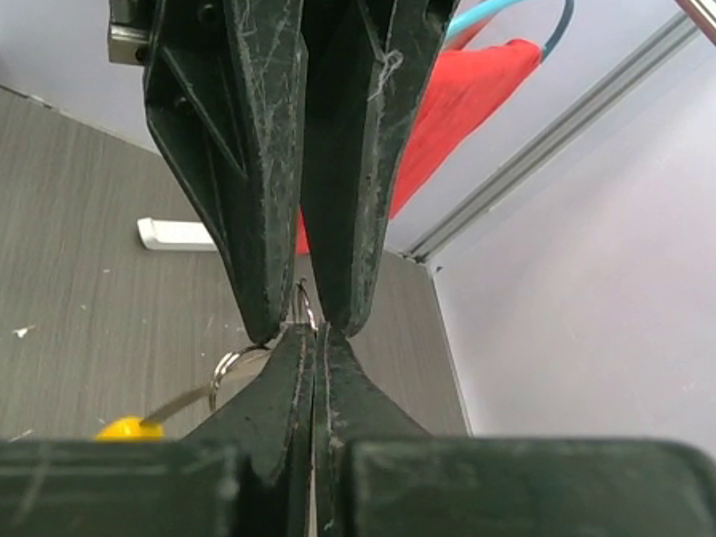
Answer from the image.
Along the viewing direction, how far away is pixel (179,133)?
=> Maybe 0.17 m.
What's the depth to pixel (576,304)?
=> It's roughly 0.85 m from the lens.
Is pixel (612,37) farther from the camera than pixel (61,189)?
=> yes
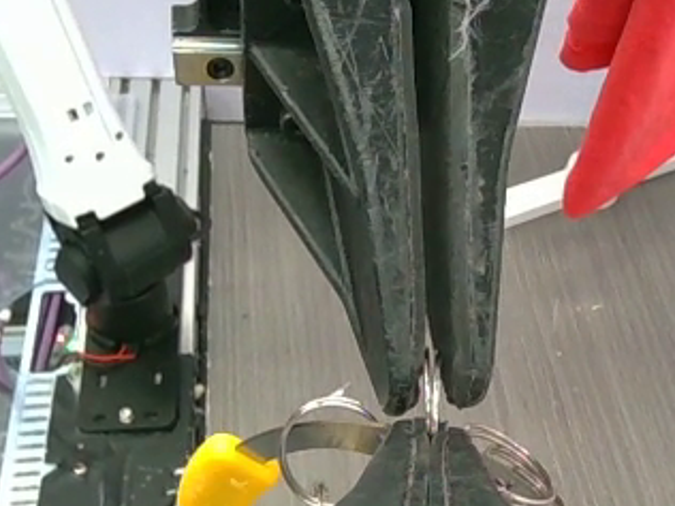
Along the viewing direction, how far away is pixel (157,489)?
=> Maybe 0.59 m.
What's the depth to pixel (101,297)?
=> It's roughly 0.59 m from the lens.
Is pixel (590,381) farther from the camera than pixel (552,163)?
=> no
